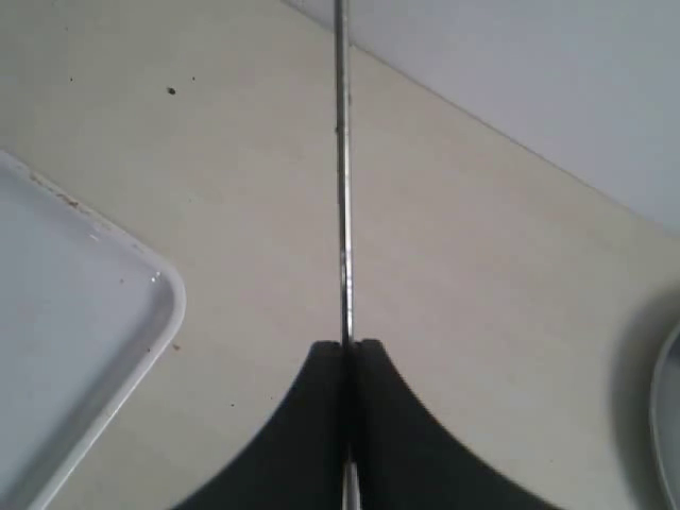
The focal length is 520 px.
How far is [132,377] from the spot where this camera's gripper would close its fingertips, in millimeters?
184

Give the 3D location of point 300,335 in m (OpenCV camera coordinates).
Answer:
(-0.022, 0.058, 0.302)

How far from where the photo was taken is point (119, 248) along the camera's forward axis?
0.955 ft

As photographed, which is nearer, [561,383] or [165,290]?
[165,290]

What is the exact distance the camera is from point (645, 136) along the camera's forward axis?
1.066 feet

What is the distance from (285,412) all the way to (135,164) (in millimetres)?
265

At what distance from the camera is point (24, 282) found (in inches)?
10.89

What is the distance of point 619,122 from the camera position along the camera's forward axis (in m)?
0.326

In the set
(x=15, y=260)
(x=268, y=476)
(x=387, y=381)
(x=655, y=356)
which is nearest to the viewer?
(x=268, y=476)

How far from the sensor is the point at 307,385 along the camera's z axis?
9.5 cm

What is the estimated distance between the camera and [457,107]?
0.387 m

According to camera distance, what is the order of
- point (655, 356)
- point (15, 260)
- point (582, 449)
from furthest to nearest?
point (655, 356) → point (582, 449) → point (15, 260)

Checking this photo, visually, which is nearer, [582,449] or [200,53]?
[582,449]

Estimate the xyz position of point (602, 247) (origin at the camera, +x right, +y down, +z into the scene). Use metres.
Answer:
(0.186, 0.009, 0.370)

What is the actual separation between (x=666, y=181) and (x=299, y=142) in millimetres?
242

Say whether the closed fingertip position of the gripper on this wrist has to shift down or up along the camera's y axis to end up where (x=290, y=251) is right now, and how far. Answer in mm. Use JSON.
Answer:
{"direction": "up", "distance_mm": 23}

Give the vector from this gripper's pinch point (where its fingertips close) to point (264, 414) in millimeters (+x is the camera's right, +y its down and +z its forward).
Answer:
(-41, 63, 162)

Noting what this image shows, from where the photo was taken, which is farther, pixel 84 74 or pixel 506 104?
pixel 506 104

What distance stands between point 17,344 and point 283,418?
23.8 cm

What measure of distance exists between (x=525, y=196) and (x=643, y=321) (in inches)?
4.47

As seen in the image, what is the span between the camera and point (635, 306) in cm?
35.8

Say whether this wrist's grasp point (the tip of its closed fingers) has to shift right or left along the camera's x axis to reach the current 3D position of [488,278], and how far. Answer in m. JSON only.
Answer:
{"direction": "right", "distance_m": 0.096}

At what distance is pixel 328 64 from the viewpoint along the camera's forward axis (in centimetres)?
37.6

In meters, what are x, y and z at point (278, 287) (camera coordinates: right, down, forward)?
(-0.035, 0.032, 0.309)

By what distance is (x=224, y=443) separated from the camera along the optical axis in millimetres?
273

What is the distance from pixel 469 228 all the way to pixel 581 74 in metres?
0.114

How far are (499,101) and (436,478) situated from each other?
0.334 meters
